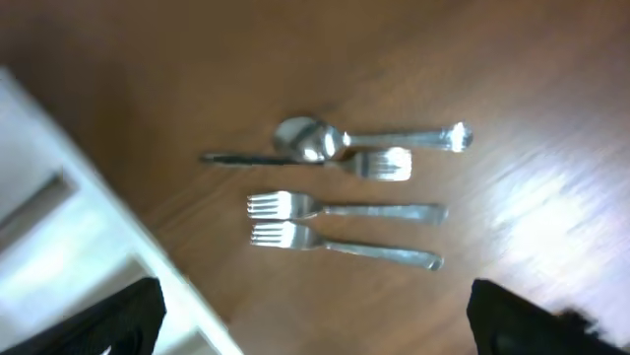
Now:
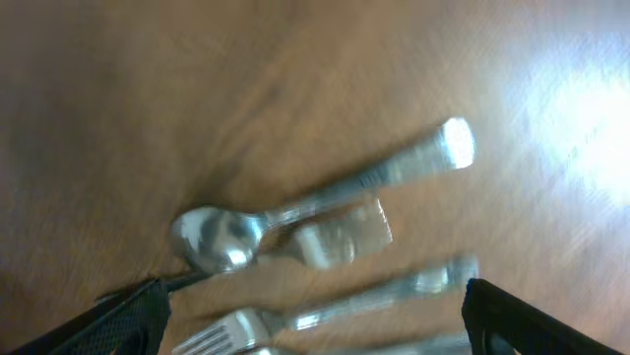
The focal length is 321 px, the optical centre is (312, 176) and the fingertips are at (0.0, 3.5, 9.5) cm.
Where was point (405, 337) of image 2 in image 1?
[389, 244]
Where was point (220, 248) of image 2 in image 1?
[304, 148]
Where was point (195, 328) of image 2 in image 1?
[260, 192]
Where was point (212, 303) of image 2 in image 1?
[278, 182]
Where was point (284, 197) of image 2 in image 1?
[358, 132]
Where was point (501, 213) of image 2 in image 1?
[470, 185]
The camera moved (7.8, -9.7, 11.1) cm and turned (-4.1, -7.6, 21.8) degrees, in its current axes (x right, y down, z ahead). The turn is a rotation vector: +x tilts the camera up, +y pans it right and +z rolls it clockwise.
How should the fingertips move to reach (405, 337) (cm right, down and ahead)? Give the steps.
In image 1: (389, 244)
Lens distortion: small
Without the rotation = (389, 244) rotated by (4.1, 7.6, -21.8) degrees = (450, 181)
Parallax in y = 181 - 337 = -156 px
Pixels from centre = 181 - 176 = 5 px
Depth = (focal length * move down - pixels from centre * move ahead) / parallax = (321 * (-9.7) - 5 * 11.1) / (-156) = (-3113.7 - 55.5) / (-156) = -3169.2 / (-156) = 20.3 cm
Right of the camera = (x - centre x) * depth / focal length = (405 - 312) * 20.3 / 321 = 5.9 cm
Down from the camera = (y - centre y) * depth / focal length = (337 - 176) * 20.3 / 321 = 10.2 cm
Offset = (right, down, depth) - fingertips = (5.9, 10.2, 20.3) - (0.0, 3.5, 9.5) = (5.9, 6.7, 10.8) cm
If I closed now, would that point be between the fingertips? no
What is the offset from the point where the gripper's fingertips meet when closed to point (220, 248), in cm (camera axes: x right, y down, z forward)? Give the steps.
In image 1: (304, 148)
Lens distortion: small
Without the rotation = (304, 148) rotated by (4.1, 7.6, -21.8) degrees = (331, 122)
Parallax in y = 122 - 248 = -126 px
Pixels from centre = 122 - 176 = -54 px
Depth = (focal length * move down - pixels from centre * move ahead) / parallax = (321 * (-9.7) - (-54) * 11.1) / (-126) = (-3113.7 - (-599.4)) / (-126) = -2514.3 / (-126) = 20.0 cm
Right of the camera = (x - centre x) * depth / focal length = (220 - 312) * 20.0 / 321 = -5.7 cm
Down from the camera = (y - centre y) * depth / focal length = (248 - 176) * 20.0 / 321 = 4.5 cm
Offset = (right, down, depth) - fingertips = (-5.7, 4.5, 20.0) - (0.0, 3.5, 9.5) = (-5.7, 1.0, 10.5) cm
If I closed now, would that point be between the fingertips? no
